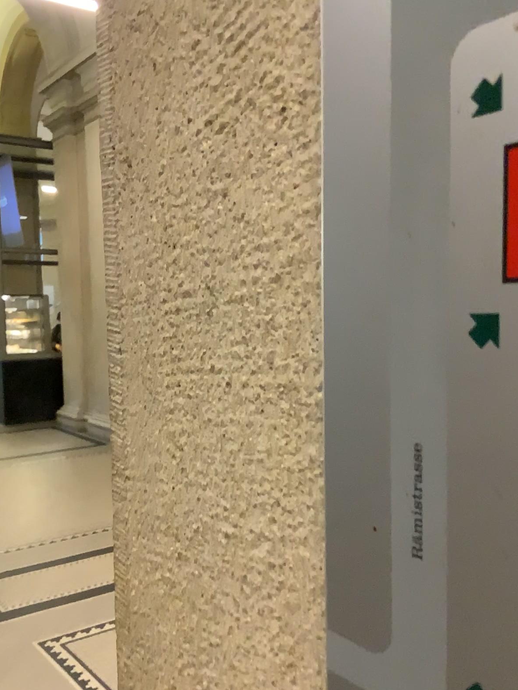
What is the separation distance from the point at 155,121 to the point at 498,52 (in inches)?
8.4

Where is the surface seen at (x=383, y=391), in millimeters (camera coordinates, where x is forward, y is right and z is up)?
(237, 42, -16)

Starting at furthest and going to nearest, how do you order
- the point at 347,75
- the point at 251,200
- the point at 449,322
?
the point at 251,200, the point at 347,75, the point at 449,322

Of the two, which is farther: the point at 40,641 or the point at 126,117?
the point at 40,641

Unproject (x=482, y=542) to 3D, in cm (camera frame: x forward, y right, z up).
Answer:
(21, 7, -6)

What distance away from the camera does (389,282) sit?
235 mm

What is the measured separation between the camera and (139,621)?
426mm

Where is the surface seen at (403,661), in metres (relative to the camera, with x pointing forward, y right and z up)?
(0.24, 0.05, -0.11)

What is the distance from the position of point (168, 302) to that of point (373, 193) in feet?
0.52

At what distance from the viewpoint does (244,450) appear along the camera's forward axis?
327mm

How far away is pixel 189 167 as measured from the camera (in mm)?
349

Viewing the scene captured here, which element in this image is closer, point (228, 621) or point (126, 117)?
point (228, 621)

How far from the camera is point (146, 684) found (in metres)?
0.43

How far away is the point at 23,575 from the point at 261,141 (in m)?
4.35

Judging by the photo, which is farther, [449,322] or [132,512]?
[132,512]

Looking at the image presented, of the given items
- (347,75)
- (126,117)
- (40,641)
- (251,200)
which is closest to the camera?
(347,75)

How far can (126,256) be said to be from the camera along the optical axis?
1.34 feet

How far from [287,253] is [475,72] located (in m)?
0.11

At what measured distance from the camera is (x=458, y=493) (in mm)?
217

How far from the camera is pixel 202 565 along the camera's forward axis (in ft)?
1.19

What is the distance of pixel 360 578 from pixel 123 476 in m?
0.20

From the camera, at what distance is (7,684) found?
9.89 feet

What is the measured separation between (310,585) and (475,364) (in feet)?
0.45
